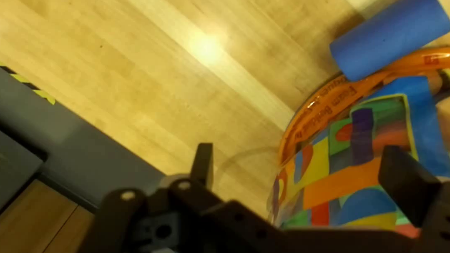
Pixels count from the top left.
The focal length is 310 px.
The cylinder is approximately 3.5 centimetres in width.
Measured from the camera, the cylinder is 20.9 centimetres away.
